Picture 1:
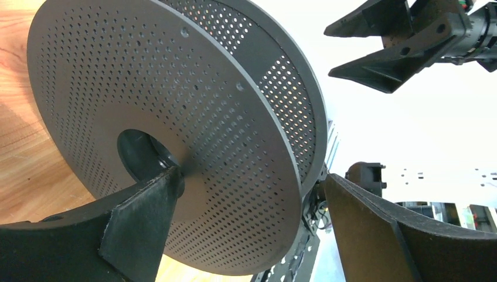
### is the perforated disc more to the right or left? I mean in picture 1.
left

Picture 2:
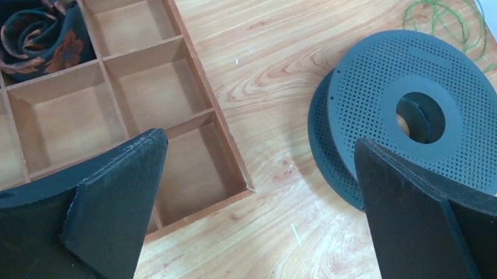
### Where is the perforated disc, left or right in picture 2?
right

